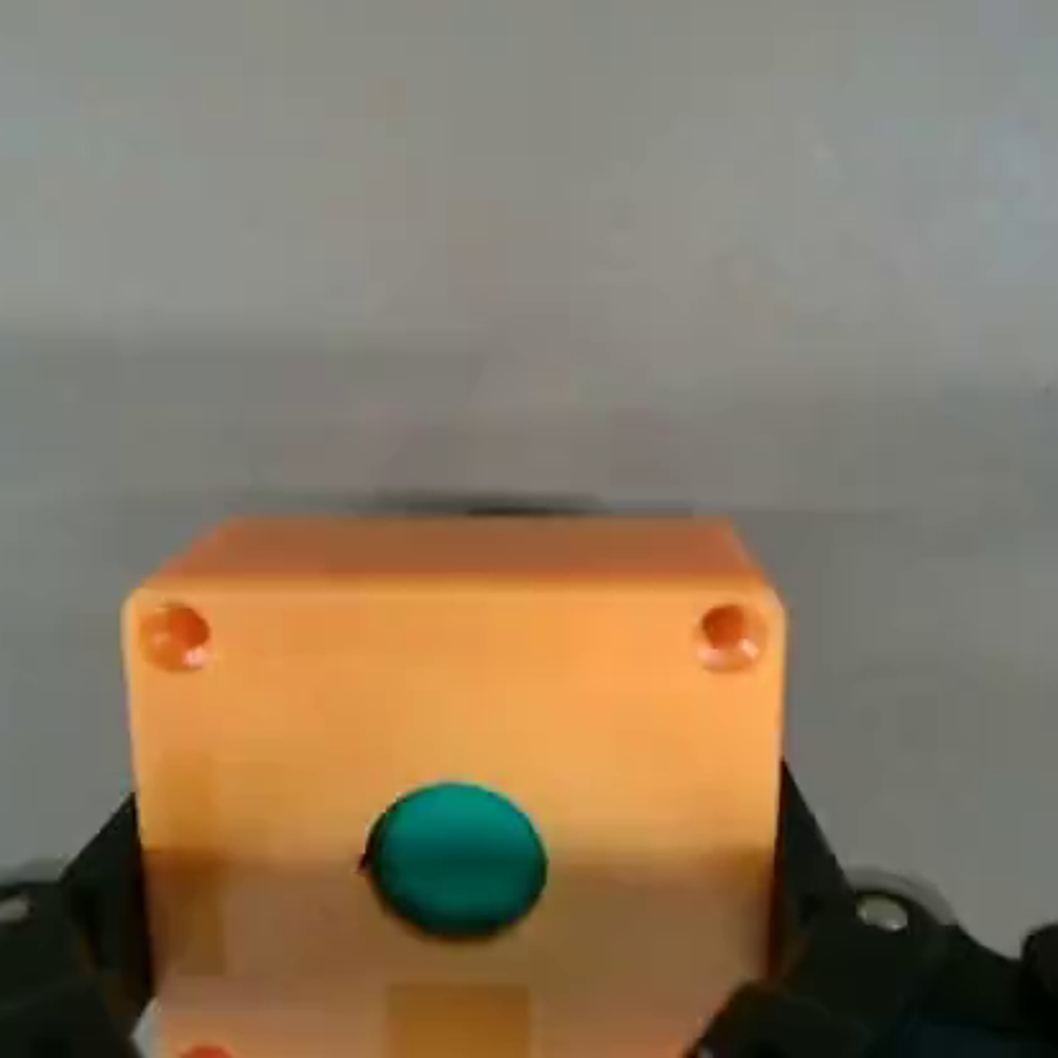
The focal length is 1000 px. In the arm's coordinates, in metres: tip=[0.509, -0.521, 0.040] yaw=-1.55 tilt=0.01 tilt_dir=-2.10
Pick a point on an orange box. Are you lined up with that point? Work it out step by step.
Orange box: pixel (453, 701)
Where the gripper would land: (481, 780)
Offset right in the picture ≈ 0.000 m
Offset up in the picture ≈ 0.027 m
Picture right, in the arm's axes = (cos(yaw), sin(yaw)) = (cos(-1.55), sin(-1.55)) = (0.021, -1.000)
Picture up, in the arm's axes = (-sin(yaw), cos(yaw)) = (1.000, 0.021)
Move = offset right × picture right + offset up × picture up = 0.000 × (0.021, -1.000) + 0.027 × (1.000, 0.021) = (0.027, 0.001) m
Goal = tip + move = (0.509, -0.521) + (0.027, 0.001) = (0.536, -0.520) m
Distance to move = √(0.027² + 0.001²) = 0.027 m
Lined up (within 0.02 m)? 0.027 ≥ 0.02, so no
